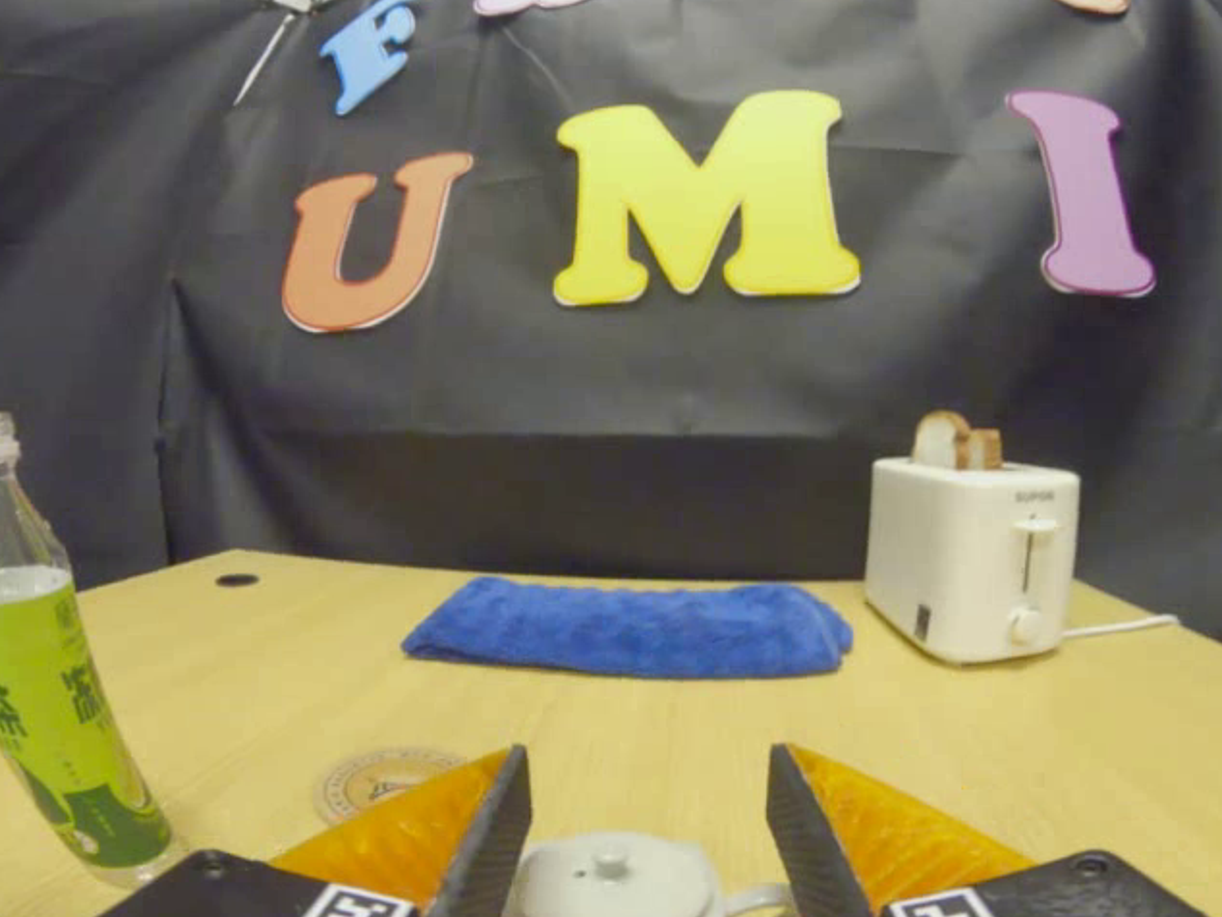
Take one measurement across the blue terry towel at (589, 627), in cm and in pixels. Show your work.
Physical size ≈ 36.7 cm
Edge pixels: (424, 623), (852, 634)
Size in the image = √((852 − 424)² + (634 − 623)²) = 428 px
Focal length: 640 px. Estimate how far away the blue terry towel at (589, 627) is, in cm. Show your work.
Distance from the camera = focal length × physical size ÷ size in the image = 640 × 36.7 ÷ 428 = 54.9 cm
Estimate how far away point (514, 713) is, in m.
0.385
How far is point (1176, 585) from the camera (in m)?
0.586
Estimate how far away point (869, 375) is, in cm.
66.3
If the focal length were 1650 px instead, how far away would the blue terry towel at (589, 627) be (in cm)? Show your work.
Distance from the camera = focal length × physical size ÷ size in the image = 1650 × 36.7 ÷ 428 = 141.5 cm
